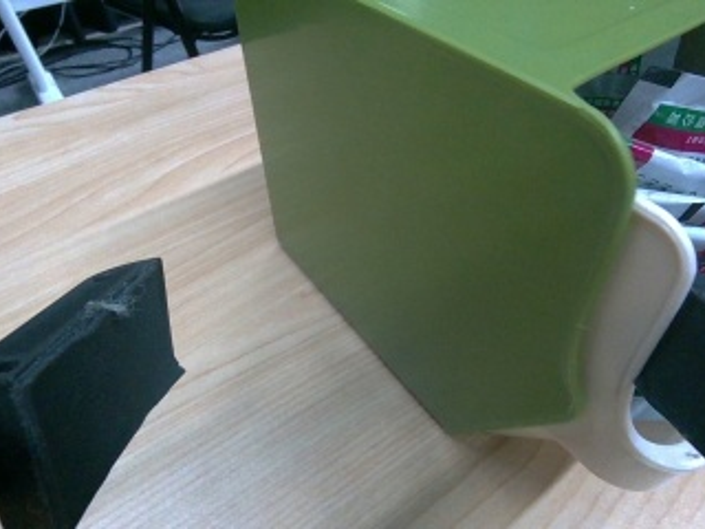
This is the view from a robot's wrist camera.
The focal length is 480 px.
Prompt: From point (364, 164), how far is the white tray handle at (637, 331)? Give it in mm.
Response: 80

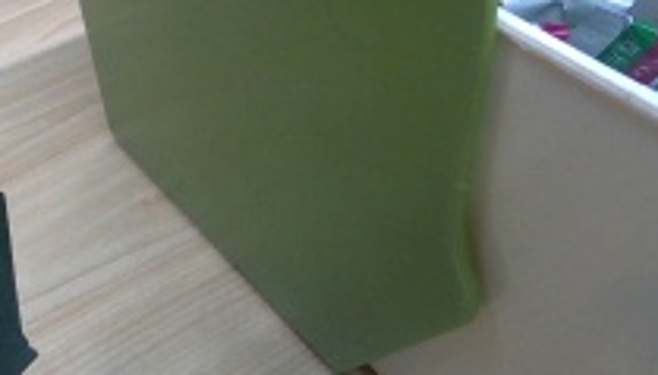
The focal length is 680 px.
Prompt: From the white wall at (590, 263), how far is the lid at (275, 61)? Give it in mm.
Response: 69

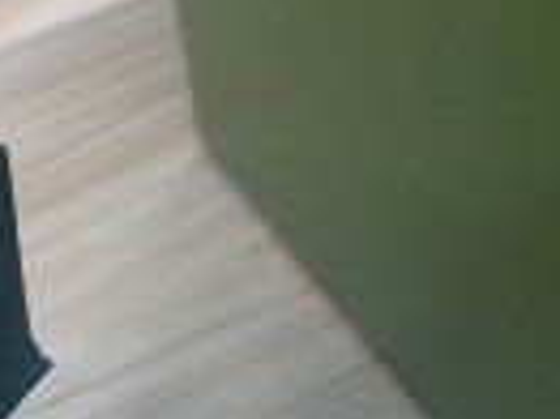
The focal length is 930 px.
Prompt: From point (527, 399), how far is point (365, 416)? Give it in mm.
Response: 50

